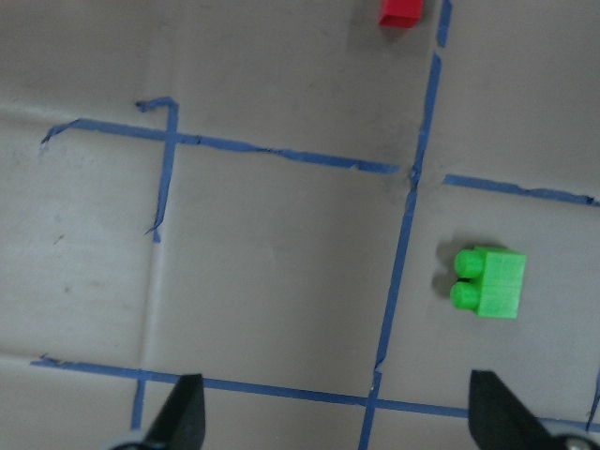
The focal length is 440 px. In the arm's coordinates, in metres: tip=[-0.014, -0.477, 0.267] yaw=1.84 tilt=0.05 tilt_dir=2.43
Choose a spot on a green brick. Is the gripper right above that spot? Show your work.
Green brick: pixel (492, 282)
Going straight down, the gripper lands at: (304, 264)
Gap right in the image ≈ 0.173 m
Gap up in the image ≈ -0.017 m
Image right, in the arm's axes = (cos(yaw), sin(yaw)) = (cos(1.84), sin(1.84)) = (-0.266, 0.964)
Image up, in the arm's axes = (-sin(yaw), cos(yaw)) = (-0.964, -0.266)
Move = gap right × image right + gap up × image up = 0.173 × (-0.266, 0.964) + (-0.017) × (-0.964, -0.266) = (-0.030, 0.171) m
Goal = tip + move = (-0.014, -0.477) + (-0.030, 0.171) = (-0.044, -0.306) m
Length of the move = √((-0.030)² + 0.171²) = 0.174 m
Lined up (within 0.02 m)? 0.174 ≥ 0.02, so no
